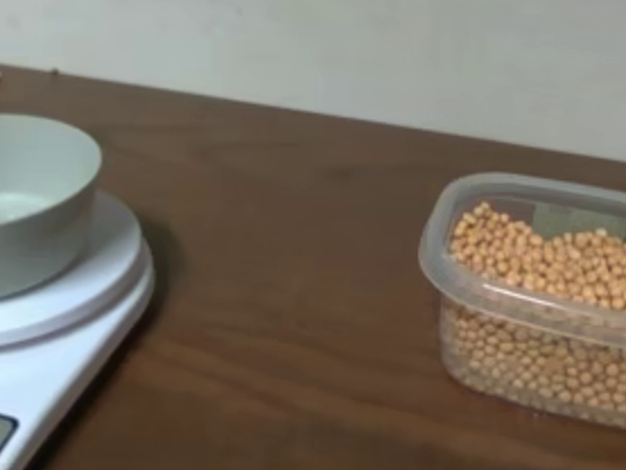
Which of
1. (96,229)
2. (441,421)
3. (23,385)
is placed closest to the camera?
(23,385)

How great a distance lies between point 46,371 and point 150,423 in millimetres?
50

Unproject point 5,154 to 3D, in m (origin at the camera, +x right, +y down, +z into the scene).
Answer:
(-0.163, -0.043, 0.396)

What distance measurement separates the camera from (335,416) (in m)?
0.336

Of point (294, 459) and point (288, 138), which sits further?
point (288, 138)

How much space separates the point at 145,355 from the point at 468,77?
0.358m

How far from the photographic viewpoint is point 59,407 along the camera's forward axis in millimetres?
310

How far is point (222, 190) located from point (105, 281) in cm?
17.0

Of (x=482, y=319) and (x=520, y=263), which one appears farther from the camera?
(x=520, y=263)

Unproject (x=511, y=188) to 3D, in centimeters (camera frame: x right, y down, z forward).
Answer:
(10.6, -2.5, 38.6)

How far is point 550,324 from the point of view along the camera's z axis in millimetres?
295

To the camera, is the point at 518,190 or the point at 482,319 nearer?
the point at 482,319

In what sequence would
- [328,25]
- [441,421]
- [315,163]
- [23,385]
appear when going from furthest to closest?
[328,25]
[315,163]
[441,421]
[23,385]

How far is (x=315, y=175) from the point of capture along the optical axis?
0.538 metres

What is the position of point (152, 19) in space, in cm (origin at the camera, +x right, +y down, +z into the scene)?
(-13.7, -18.6, 63.3)

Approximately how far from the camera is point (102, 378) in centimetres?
35.1

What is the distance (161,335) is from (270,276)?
7.7cm

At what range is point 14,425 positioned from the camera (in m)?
0.296

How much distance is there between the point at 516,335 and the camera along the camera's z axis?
31.7cm

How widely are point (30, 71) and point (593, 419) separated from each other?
575 mm

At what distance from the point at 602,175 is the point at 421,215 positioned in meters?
0.170

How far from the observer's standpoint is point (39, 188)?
400 mm

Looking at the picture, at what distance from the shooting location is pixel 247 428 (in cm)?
32.8
